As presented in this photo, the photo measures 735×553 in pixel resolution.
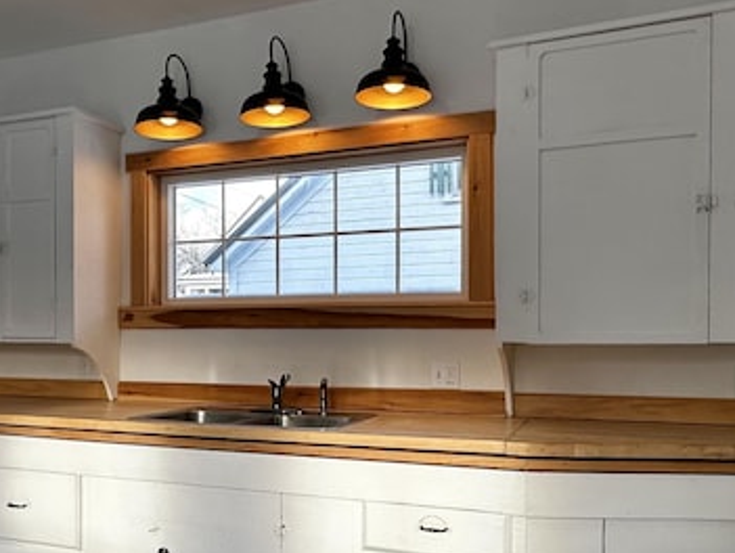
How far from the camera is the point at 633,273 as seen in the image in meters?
2.39

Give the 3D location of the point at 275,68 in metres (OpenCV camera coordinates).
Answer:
(-0.36, -0.79, 2.99)

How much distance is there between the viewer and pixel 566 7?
2.86 meters

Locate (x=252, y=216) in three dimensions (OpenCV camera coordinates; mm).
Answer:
(-509, -254, 3314)

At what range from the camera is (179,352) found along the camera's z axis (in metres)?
3.29

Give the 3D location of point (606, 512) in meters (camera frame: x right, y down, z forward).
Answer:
(0.67, 0.66, 2.08)

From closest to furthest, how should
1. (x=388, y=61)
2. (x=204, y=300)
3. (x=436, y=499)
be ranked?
(x=436, y=499), (x=388, y=61), (x=204, y=300)

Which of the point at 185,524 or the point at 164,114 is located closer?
the point at 185,524

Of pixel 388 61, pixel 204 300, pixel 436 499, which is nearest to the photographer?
pixel 436 499

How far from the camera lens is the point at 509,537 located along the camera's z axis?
2.10 m

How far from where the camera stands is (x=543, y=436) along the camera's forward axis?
220 centimetres

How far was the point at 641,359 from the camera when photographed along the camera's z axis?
2658mm

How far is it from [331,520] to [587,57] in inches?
64.8

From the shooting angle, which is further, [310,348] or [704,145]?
[310,348]

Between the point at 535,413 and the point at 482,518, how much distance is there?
2.30 feet

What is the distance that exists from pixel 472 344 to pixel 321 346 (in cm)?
62

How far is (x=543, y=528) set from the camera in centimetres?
209

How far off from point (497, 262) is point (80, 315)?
177 centimetres

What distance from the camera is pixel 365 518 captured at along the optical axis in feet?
7.38

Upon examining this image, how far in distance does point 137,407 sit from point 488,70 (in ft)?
6.37

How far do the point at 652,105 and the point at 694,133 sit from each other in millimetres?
149

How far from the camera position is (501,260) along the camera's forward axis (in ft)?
8.26

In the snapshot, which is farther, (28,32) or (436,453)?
(28,32)
